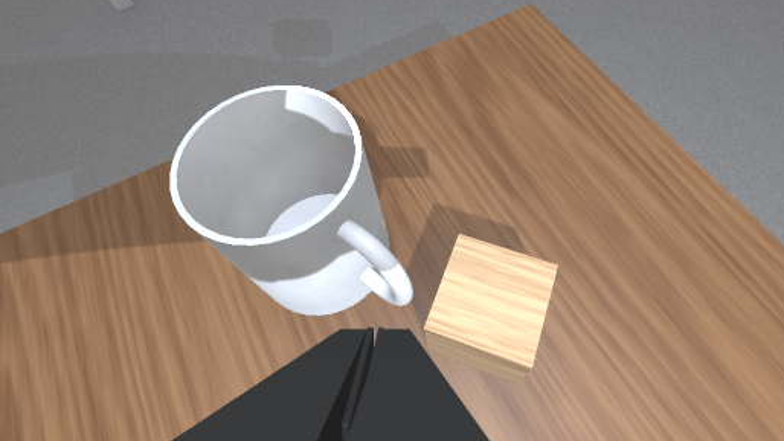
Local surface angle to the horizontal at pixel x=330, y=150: 90°
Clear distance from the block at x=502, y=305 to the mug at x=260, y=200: 1 cm
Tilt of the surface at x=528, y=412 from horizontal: 0°
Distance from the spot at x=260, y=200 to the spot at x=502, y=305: 16 cm
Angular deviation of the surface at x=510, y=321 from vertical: 90°
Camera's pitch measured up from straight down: 27°
